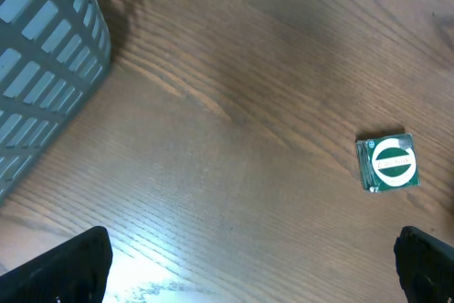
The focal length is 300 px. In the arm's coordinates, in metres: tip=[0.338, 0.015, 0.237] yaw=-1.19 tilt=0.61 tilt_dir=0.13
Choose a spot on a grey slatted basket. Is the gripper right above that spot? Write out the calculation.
Grey slatted basket: pixel (34, 37)
Going straight down, the gripper lands at: (211, 197)
Offset right in the picture ≈ -0.115 m
Offset up in the picture ≈ 0.102 m
Picture right, in the arm's axes = (cos(yaw), sin(yaw)) = (cos(-1.19), sin(-1.19)) = (0.372, -0.928)
Picture up, in the arm's axes = (-sin(yaw), cos(yaw)) = (0.928, 0.372)
Move = offset right × picture right + offset up × picture up = -0.115 × (0.372, -0.928) + 0.102 × (0.928, 0.372) = (0.052, 0.145) m
New position = tip + move = (0.338, 0.015) + (0.052, 0.145) = (0.390, 0.160) m
Length of the move = √(0.052² + 0.145²) = 0.154 m
Lined up (within 0.02 m)? 0.154 ≥ 0.02, so no
